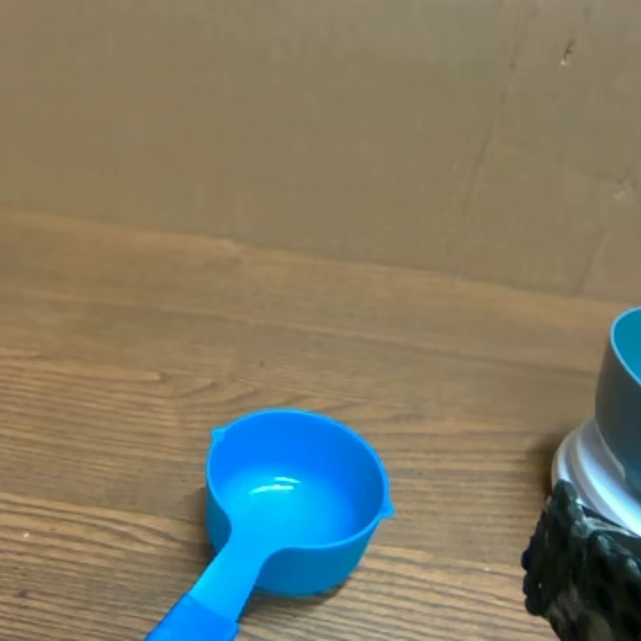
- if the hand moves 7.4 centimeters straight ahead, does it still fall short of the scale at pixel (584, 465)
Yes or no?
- yes
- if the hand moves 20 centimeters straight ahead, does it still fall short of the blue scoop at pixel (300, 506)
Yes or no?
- no
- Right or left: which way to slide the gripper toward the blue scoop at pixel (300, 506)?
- right
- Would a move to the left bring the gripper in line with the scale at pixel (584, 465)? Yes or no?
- no
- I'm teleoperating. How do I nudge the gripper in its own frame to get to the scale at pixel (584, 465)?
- right 17.5 centimeters, then down 14.0 centimeters, then forward 18.1 centimeters
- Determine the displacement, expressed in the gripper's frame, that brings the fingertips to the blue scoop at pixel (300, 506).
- right 1.6 centimeters, then down 15.0 centimeters, then forward 16.1 centimeters
